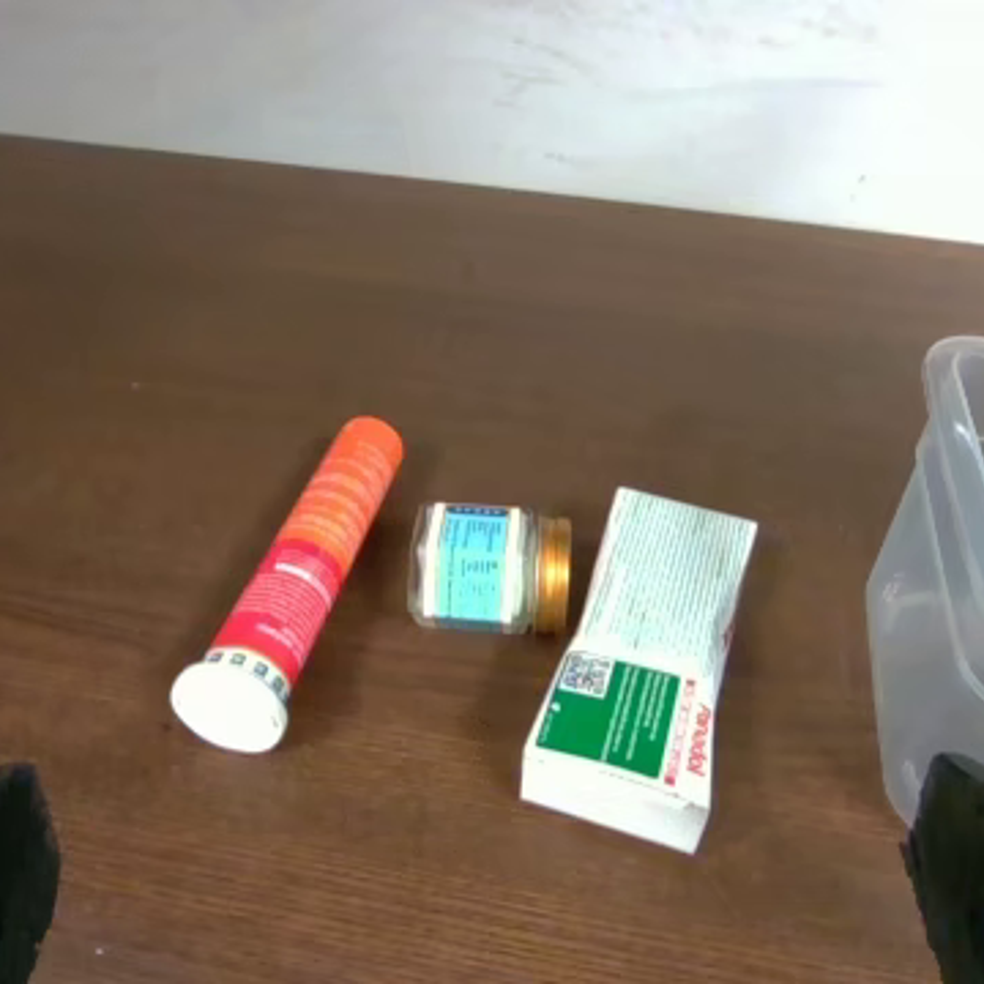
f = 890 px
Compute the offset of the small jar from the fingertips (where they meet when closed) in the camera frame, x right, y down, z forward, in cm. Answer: [-0.1, -1.6, 18.9]
